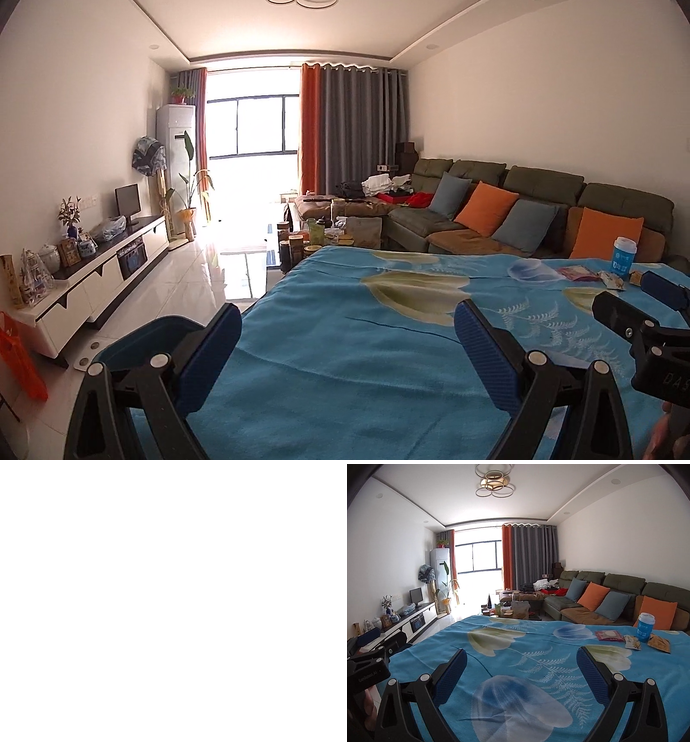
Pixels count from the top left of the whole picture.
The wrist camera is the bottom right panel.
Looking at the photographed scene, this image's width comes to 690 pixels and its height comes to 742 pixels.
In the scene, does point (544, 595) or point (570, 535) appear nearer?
point (544, 595)

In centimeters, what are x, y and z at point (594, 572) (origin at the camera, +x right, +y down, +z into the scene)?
(122.0, -50.5, 191.8)

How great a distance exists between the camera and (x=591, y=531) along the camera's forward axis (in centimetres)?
200.0

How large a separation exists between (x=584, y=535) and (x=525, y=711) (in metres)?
2.917

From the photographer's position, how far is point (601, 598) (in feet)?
4.831

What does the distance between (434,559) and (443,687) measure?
361.7 centimetres

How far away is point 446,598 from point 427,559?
3.919 feet

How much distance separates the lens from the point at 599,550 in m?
1.875

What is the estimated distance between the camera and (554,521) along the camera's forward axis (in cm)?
312.3

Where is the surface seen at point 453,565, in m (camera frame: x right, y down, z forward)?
(-1.790, -1.044, 3.294)

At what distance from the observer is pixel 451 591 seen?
3.255 m

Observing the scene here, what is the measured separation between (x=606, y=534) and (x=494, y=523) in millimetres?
2781

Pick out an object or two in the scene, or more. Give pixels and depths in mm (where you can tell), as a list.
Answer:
- small snack packet (633,642): 248 mm
- orange-brown packet (659,644)
- blue cup (646,627)
- red-and-white wrapper (609,636): 310 mm

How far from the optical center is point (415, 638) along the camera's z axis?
1.656 meters

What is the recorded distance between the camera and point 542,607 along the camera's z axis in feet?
8.126

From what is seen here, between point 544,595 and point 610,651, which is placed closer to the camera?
point 610,651

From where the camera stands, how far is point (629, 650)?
0.234 meters

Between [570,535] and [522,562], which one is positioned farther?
[522,562]
